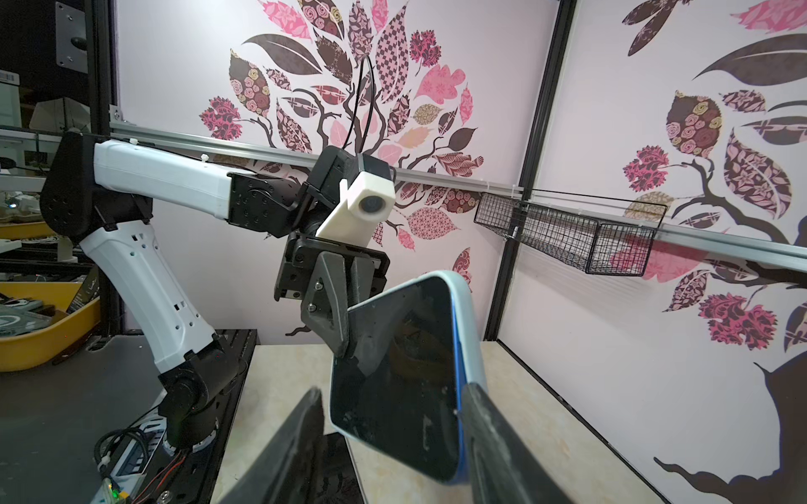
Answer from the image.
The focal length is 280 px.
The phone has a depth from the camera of 5 inches.
